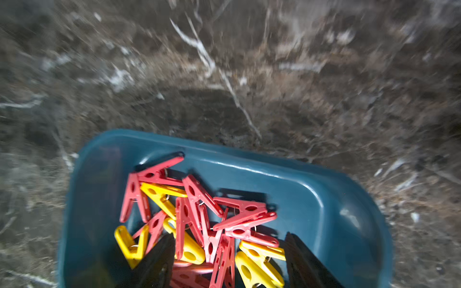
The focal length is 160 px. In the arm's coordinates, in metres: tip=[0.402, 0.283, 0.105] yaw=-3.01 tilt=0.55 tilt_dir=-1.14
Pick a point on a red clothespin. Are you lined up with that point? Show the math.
Red clothespin: at (133, 194)
Going straight down, the gripper lands at: (241, 204)
Error right in the image ~ -0.122 m
Error up in the image ~ 0.005 m
Image right, in the arm's axes = (cos(yaw), sin(yaw)) = (cos(-3.01), sin(-3.01)) = (-0.991, -0.131)
Image up, in the arm's axes = (-sin(yaw), cos(yaw)) = (0.131, -0.991)
Move = error right * image right + error up * image up = -0.122 * (-0.991, -0.131) + 0.005 * (0.131, -0.991) = (0.122, 0.011) m
New position = tip + move = (0.402, 0.283) + (0.122, 0.011) = (0.524, 0.294) m
Length of the move = sqrt(0.122**2 + 0.011**2) = 0.122 m
Lined up (within 0.02 m)? 0.122 >= 0.02, so no
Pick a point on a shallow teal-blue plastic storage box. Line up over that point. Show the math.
Shallow teal-blue plastic storage box: at (327, 210)
Going straight down, the gripper lands at: (241, 204)
Error right in the image ~ 0.085 m
Error up in the image ~ -0.003 m
Image right, in the arm's axes = (cos(yaw), sin(yaw)) = (cos(-3.01), sin(-3.01)) = (-0.991, -0.131)
Image up, in the arm's axes = (-sin(yaw), cos(yaw)) = (0.131, -0.991)
Move = error right * image right + error up * image up = 0.085 * (-0.991, -0.131) + (-0.003) * (0.131, -0.991) = (-0.085, -0.008) m
New position = tip + move = (0.402, 0.283) + (-0.085, -0.008) = (0.317, 0.275) m
Length of the move = sqrt((-0.085)**2 + (-0.008)**2) = 0.085 m
Already lined up (within 0.02 m)? 0.085 >= 0.02, so no
